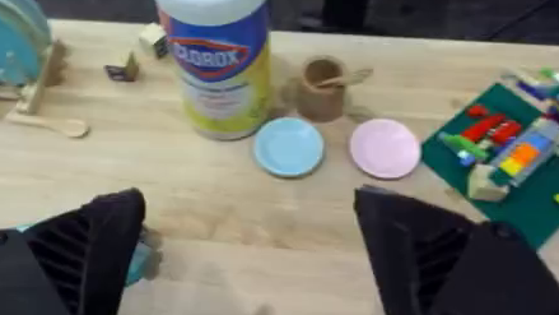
* **line length the point at column 73, row 137 to the Clorox canister located at column 209, row 37:** 10.0 inches
* **the point at column 503, row 242 z-depth:** 5.4 inches
* **depth of the Clorox canister located at column 209, row 37:** 16.2 inches
* **viewer distance to the point at column 541, row 131:** 19.1 inches
* **the point at column 325, row 227/the point at column 488, row 24 farther from lens:** The point at column 488, row 24
* **the point at column 73, row 137 distance to camera:** 22.0 inches
